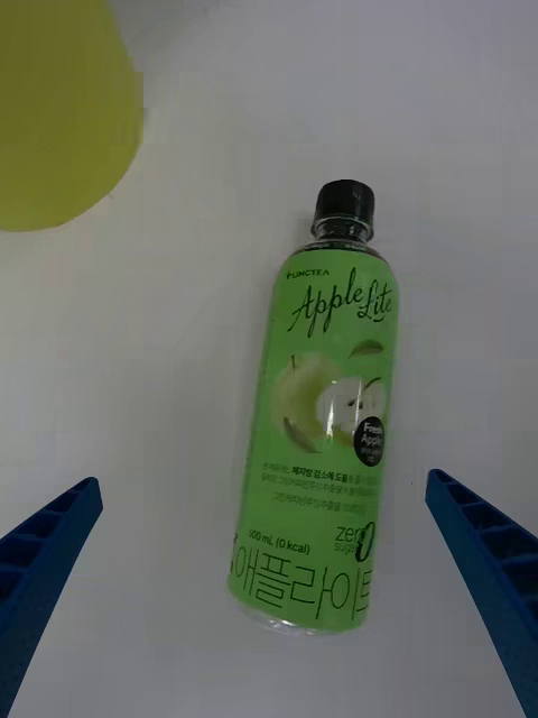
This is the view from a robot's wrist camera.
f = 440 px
Which is nearer to us in this shot, the point at 336,28 or the point at 513,357?
Answer: the point at 513,357
What is the direct line distance between the point at 498,291 and the point at 513,357? Report lengths in cm. Round it.
Answer: roughly 4 centimeters
Figure out the depth difference between the point at 498,291 and the closer point at 31,88
Report lengths in cm. Round it.
Answer: roughly 4 centimeters
What distance is the point at 302,693 from the camera at? Report lengths in cm. Round it.
Answer: roughly 22 centimeters
So how far away from us is the point at 254,120 in this picture? Report lengths in cm. Round it.
Answer: roughly 28 centimeters
What's the range from the camera to the point at 474,218? Report lengths in cm. Round it.
Answer: roughly 25 centimeters
